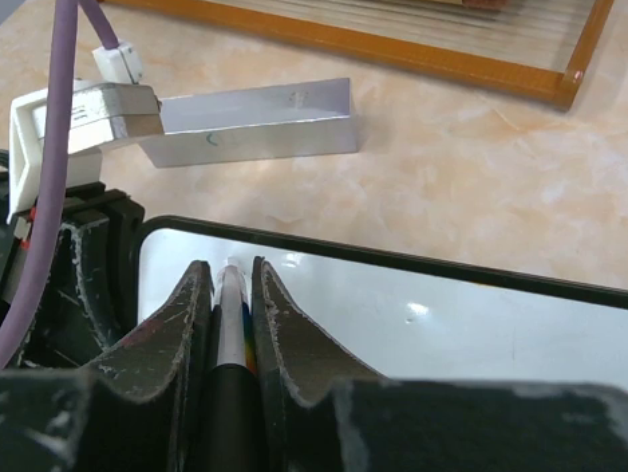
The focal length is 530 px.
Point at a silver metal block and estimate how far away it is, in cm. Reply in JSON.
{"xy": [297, 120], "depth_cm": 37.5}
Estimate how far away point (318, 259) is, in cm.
20.7
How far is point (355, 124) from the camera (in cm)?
37.6
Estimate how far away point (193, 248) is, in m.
0.228
